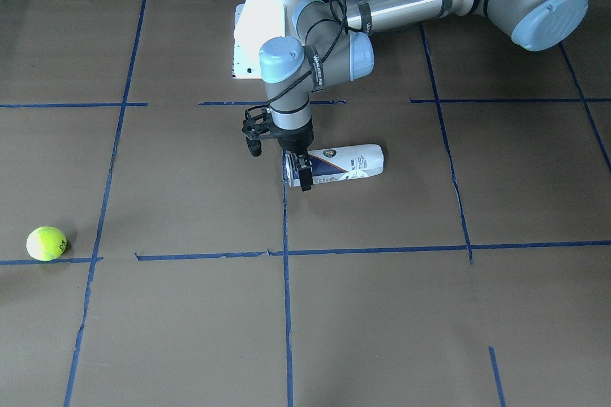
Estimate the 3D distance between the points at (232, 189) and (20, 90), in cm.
60.7
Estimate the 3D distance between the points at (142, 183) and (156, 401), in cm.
45.5
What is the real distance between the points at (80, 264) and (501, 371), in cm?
86.9
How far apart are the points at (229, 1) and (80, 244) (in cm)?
78.1
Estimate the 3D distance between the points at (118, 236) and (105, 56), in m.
0.52
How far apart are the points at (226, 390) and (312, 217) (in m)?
0.38
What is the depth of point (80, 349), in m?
0.74
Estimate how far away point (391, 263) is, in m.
0.84
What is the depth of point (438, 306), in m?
0.80
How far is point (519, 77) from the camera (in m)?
1.07
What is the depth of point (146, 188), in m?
0.88
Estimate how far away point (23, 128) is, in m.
0.93
